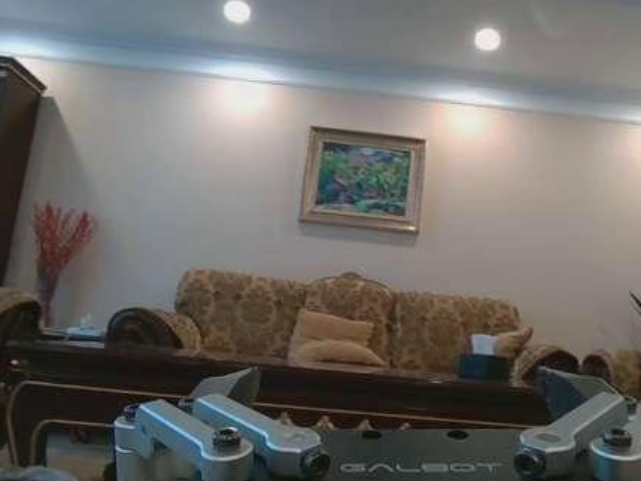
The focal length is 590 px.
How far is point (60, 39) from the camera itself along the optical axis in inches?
164.94

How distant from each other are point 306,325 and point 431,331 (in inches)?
28.82

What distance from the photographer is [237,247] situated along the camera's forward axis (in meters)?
3.888

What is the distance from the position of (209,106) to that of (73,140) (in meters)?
0.921

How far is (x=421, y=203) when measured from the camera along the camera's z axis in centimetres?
390.7

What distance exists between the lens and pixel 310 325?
11.105 ft

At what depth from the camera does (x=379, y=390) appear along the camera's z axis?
5.160 feet

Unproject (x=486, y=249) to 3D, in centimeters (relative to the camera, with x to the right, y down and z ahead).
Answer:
(111.5, 6.3, 384.6)

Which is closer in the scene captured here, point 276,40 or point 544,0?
point 544,0

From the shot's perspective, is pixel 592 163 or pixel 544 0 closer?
pixel 544 0

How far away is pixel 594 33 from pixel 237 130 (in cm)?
234.2

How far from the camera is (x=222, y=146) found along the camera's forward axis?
4.025 m

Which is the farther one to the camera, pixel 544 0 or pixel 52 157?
pixel 52 157

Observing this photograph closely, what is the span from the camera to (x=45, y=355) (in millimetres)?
1595

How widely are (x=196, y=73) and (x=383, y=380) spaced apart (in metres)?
3.152

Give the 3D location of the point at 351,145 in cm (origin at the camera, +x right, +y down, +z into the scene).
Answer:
(21.4, -64.3, 398.4)

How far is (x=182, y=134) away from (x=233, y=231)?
29.84 inches

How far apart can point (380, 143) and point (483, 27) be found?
0.988 metres

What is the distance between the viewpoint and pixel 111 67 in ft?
13.611

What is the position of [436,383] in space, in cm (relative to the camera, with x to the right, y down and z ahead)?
(30.7, 38.0, 152.7)

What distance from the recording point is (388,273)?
12.583ft
